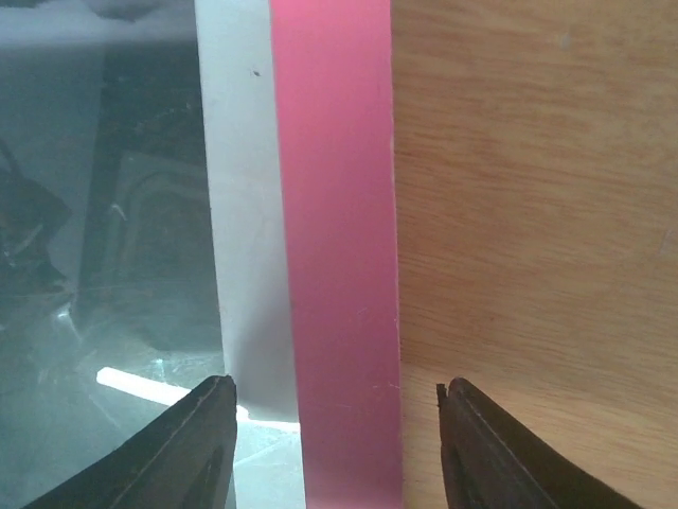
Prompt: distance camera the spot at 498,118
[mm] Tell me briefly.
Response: The z-distance from the camera to the spot at 498,118 is 96 mm.

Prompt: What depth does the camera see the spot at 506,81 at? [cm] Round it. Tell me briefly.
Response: The z-distance from the camera to the spot at 506,81 is 9 cm.

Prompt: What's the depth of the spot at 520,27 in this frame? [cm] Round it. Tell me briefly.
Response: In camera coordinates, the spot at 520,27 has a depth of 9 cm.

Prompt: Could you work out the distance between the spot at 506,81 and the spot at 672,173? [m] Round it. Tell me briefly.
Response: The spot at 506,81 and the spot at 672,173 are 0.05 m apart.

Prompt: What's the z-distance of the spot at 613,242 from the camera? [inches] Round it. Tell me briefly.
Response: In this image, the depth of the spot at 613,242 is roughly 4 in.

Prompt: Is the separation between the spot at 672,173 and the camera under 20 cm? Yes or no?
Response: yes

